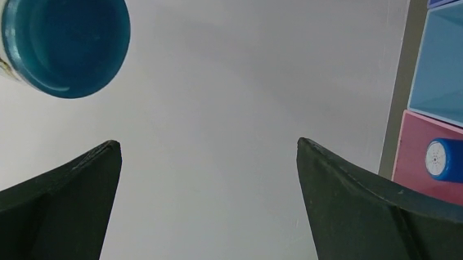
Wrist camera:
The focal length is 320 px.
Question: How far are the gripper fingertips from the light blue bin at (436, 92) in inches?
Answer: 7.6 inches.

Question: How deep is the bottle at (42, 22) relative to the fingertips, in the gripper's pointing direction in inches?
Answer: 1.3 inches.

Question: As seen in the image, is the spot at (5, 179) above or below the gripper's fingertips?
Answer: Below.

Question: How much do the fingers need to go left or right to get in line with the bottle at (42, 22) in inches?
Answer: Left: 2.8 inches.

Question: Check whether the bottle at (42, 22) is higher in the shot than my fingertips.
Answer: Yes.

